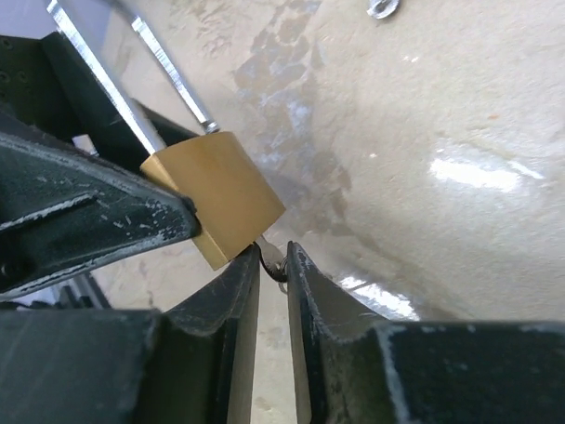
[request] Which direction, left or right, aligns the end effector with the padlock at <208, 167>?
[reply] left
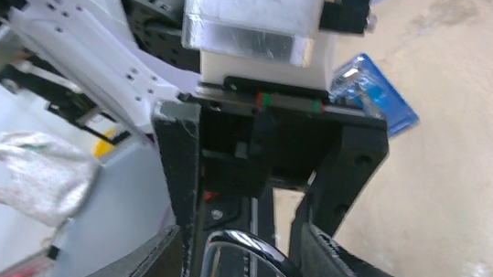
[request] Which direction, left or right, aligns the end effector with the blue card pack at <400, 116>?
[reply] right
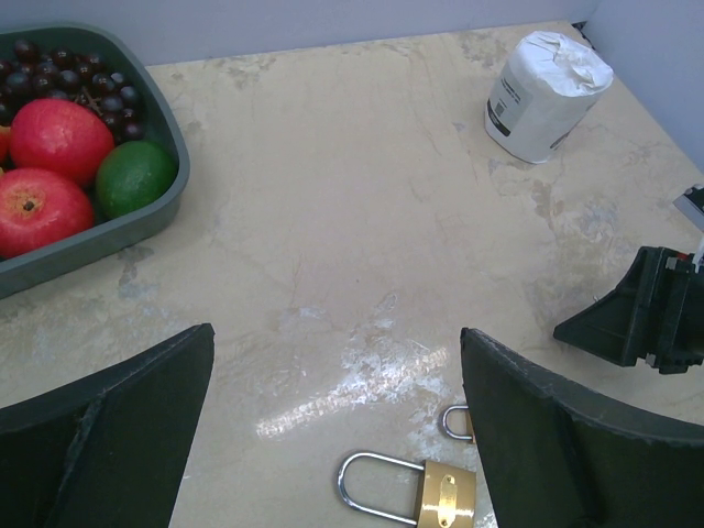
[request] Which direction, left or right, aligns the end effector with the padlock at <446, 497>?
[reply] right
